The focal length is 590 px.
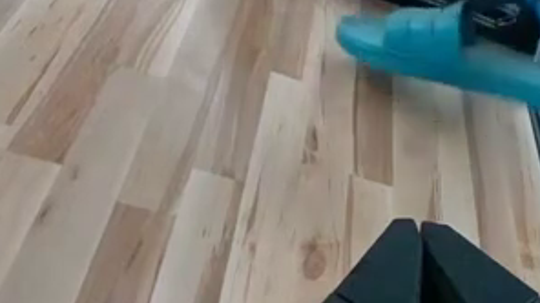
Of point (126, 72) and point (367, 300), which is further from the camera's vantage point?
point (126, 72)

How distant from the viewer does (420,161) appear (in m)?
0.568

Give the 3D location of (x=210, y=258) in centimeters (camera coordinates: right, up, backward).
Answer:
(-4.0, -7.7, -44.2)

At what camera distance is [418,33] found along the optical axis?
1.872ft

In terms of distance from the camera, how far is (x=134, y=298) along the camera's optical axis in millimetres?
408

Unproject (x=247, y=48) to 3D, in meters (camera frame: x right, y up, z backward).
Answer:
(-0.020, 0.102, -0.598)

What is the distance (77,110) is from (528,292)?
0.462 metres

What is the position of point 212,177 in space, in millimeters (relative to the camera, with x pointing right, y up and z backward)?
(-43, -21, -487)

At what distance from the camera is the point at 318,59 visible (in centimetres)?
62.1

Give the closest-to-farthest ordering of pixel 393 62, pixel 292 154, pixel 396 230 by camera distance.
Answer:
pixel 396 230
pixel 292 154
pixel 393 62

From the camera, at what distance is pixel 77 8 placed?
566mm

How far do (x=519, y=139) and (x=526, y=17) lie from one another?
197mm

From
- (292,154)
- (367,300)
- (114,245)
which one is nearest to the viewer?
(367,300)

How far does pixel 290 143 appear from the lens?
0.536 meters

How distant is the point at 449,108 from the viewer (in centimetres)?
63.6

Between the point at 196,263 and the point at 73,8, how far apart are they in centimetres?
27.4

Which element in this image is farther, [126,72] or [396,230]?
[126,72]

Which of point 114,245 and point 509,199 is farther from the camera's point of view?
point 509,199

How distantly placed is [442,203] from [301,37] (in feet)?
0.765

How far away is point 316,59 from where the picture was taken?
2.035ft

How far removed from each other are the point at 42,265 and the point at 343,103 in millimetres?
308

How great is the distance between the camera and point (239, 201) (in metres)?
0.480

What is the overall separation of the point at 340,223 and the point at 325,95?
14.9 centimetres
